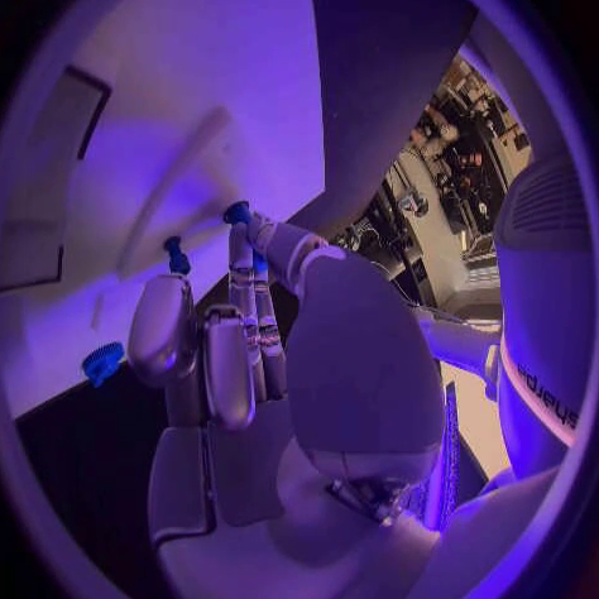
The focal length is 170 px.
Please report the distance between the lens and the blue peg at 177,258. (Unit: m) Reply in plain English. The camera's distance to the blue peg at 177,258 comes out to 0.089 metres.
Which one is more distant from the lens: the surface at 403,252 or the surface at 219,149? Reply in plain English. From the camera's viewpoint, the farther of the surface at 403,252 and the surface at 219,149 is the surface at 403,252.
Is the surface at 158,206 in excess of 0.037 metres from the lens? Return a boolean. True
